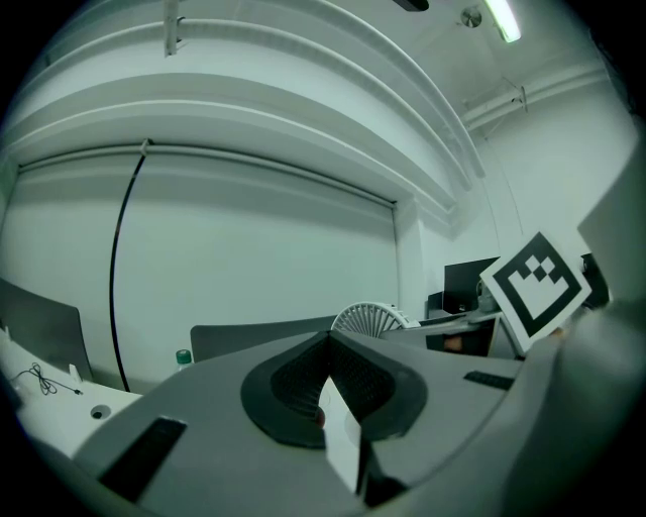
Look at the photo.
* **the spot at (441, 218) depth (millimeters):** 1411
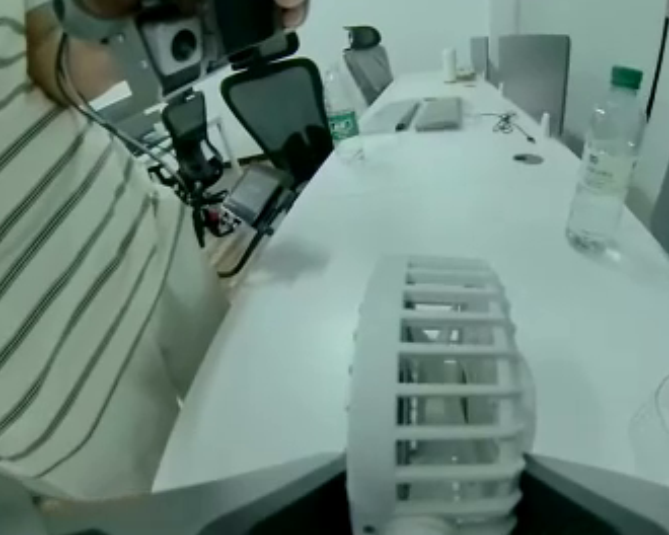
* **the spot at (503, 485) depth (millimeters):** 59
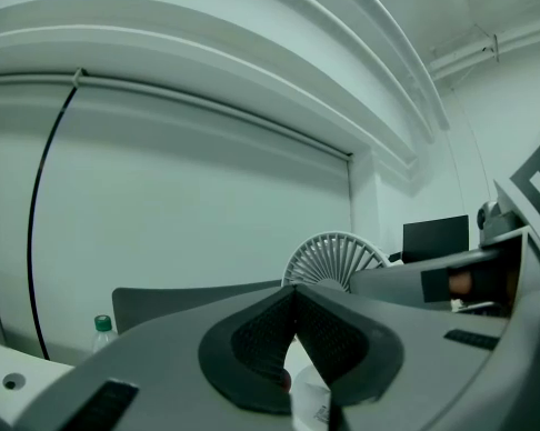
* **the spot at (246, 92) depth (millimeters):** 680
